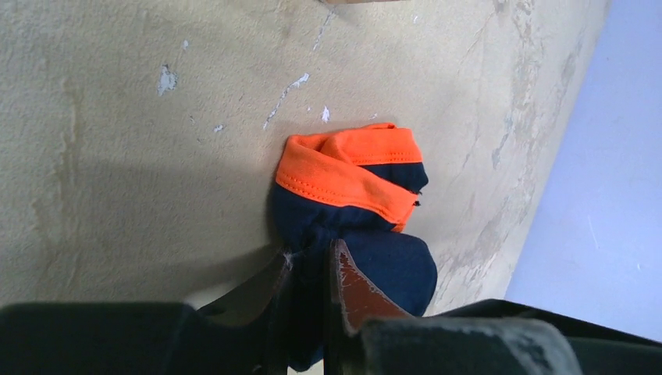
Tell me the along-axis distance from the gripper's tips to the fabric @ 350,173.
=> Estimated 0.025 m.
